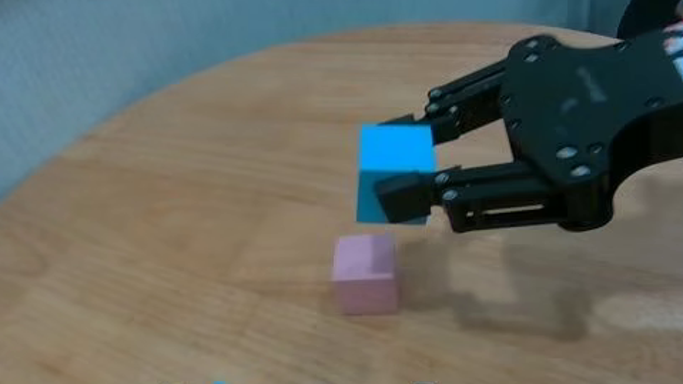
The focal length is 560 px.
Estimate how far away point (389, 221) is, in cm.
23.1
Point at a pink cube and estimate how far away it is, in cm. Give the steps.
Pixel: (364, 273)
Opposite edges: (365, 234), (365, 313)
Span in the image = 313 - 234 = 79 px
Actual span ~ 4.1 cm
Depth = focal length * actual span / span in the image = 560 * 4.1 / 79 = 29.1 cm
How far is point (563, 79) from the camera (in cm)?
20.6
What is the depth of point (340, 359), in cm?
28.3
